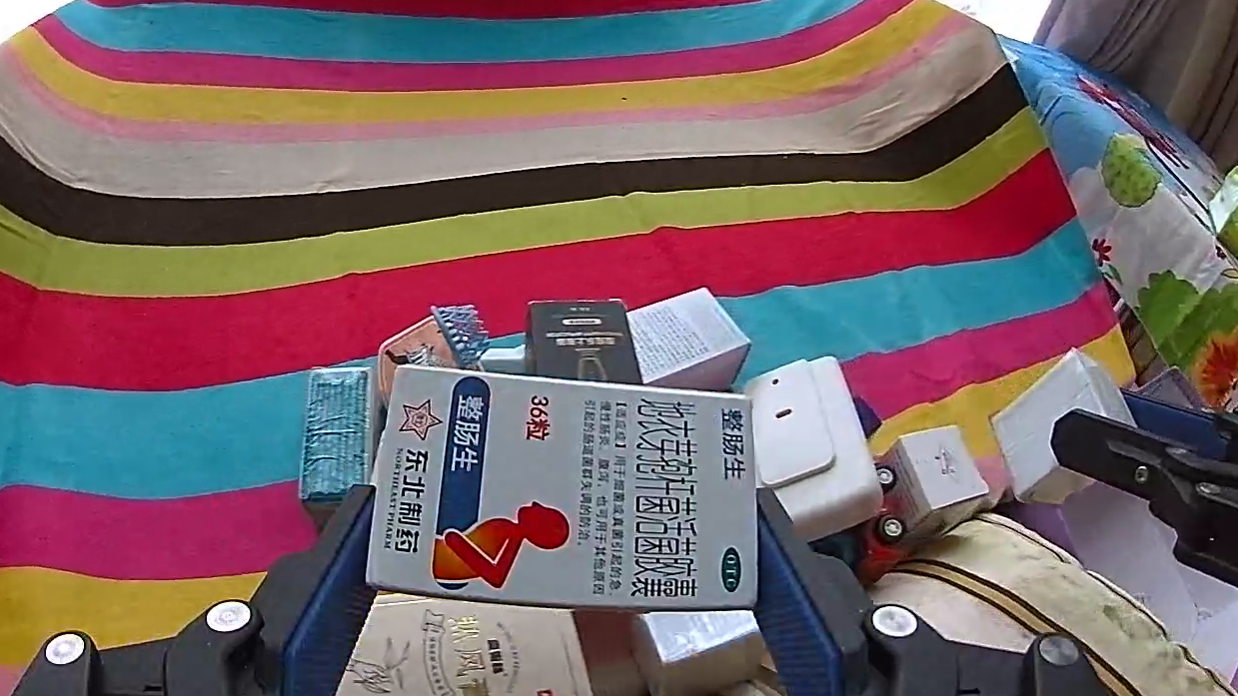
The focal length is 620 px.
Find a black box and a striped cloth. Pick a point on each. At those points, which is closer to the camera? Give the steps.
Black box: at (572, 338), depth ~ 22.8 cm
Striped cloth: at (228, 171), depth ~ 38.5 cm
Compare the depths: 22.8 < 38.5
Closer to the camera: black box
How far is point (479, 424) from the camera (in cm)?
10.2
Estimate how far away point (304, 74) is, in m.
0.46
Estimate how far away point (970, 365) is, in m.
0.34
